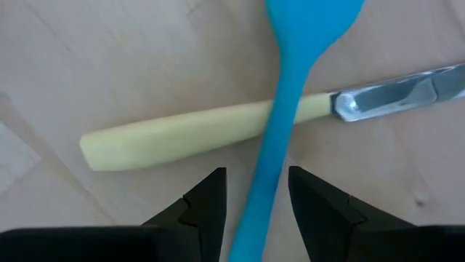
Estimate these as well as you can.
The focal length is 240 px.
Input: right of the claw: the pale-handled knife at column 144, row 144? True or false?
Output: False
